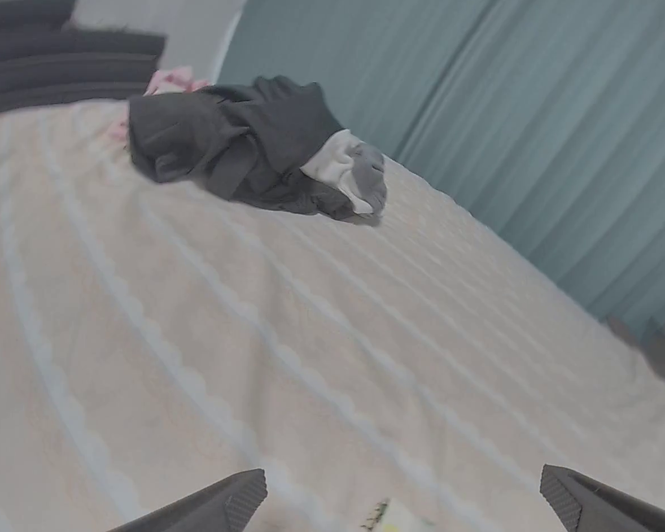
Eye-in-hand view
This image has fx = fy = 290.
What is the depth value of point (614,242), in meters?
0.982 m

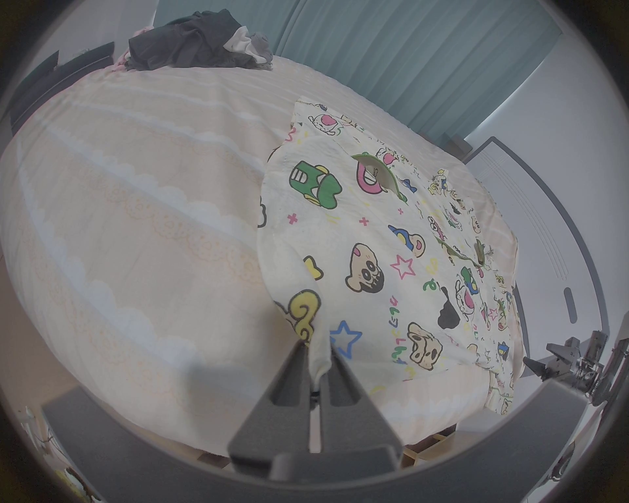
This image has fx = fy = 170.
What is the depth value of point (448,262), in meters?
0.196 m

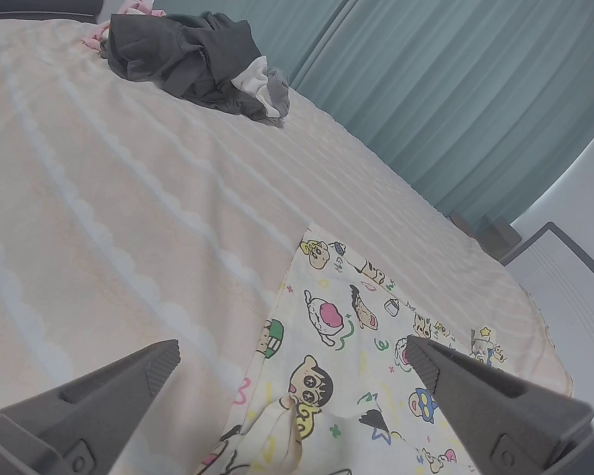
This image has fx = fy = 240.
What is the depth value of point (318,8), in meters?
1.092 m

